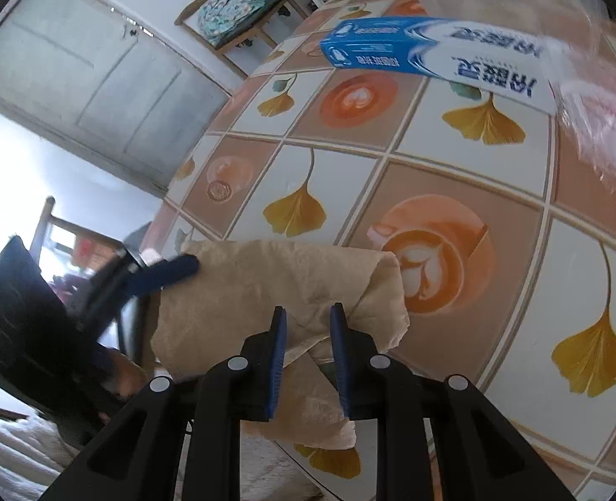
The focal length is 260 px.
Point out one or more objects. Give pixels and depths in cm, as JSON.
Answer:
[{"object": "counter", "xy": [457, 191], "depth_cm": 12.0}]

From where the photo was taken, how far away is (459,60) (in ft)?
0.37

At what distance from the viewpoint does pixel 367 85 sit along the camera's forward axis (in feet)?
0.60

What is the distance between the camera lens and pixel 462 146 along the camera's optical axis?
12.5 centimetres

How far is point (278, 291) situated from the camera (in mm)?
144

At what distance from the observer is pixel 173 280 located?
0.15 metres

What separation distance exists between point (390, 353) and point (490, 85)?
179 mm

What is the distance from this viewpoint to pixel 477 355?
9.1 centimetres

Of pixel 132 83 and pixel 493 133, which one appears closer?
pixel 493 133

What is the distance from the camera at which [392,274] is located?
4.76 inches

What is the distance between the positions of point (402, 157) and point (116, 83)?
1.77 meters

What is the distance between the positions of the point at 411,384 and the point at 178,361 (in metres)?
0.13

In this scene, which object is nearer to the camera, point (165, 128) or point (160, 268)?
point (160, 268)

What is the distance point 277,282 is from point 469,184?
121 millimetres

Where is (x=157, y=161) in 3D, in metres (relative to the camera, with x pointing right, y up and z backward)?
(-1.004, 0.596, -1.443)

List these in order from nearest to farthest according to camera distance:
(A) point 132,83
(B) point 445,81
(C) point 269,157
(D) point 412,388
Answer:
1. (D) point 412,388
2. (B) point 445,81
3. (C) point 269,157
4. (A) point 132,83

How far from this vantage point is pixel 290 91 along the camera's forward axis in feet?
0.78

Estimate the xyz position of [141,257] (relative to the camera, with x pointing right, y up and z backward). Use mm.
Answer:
(-221, -9, -294)
